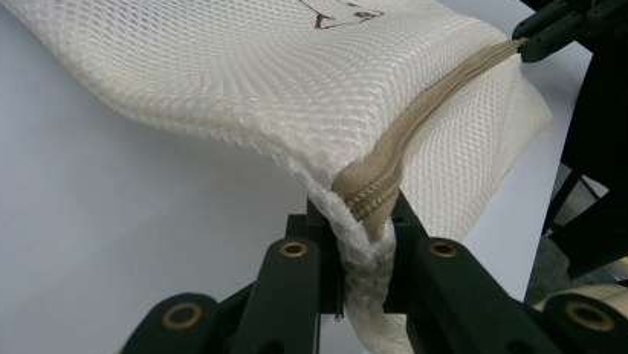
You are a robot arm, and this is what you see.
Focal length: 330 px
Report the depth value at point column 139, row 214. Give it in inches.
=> about 4.8 inches
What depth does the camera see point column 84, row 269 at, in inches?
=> about 4.2 inches
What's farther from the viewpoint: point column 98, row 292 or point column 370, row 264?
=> point column 98, row 292
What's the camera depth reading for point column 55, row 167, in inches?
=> about 4.8 inches
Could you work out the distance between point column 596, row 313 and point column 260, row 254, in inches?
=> about 4.1 inches
